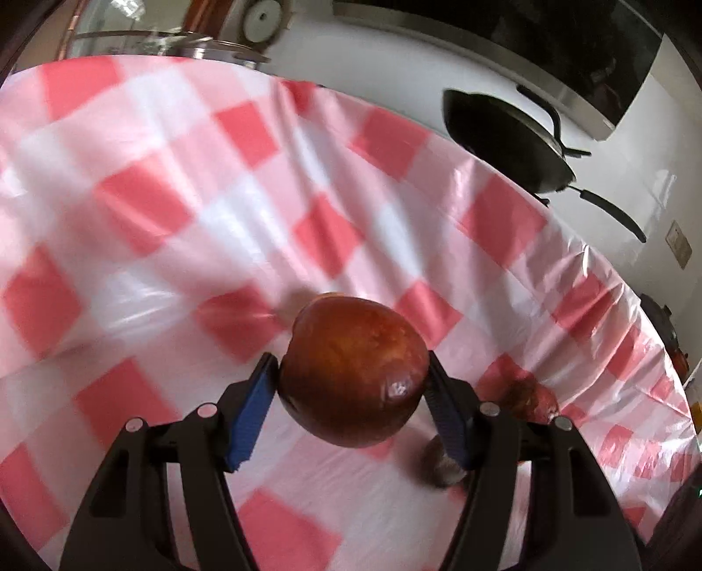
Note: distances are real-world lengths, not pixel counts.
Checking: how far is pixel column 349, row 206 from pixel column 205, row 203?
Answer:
4.6in
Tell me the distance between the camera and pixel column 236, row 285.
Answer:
7.0in
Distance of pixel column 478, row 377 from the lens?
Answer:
9.1in
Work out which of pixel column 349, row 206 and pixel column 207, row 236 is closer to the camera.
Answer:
pixel column 207, row 236
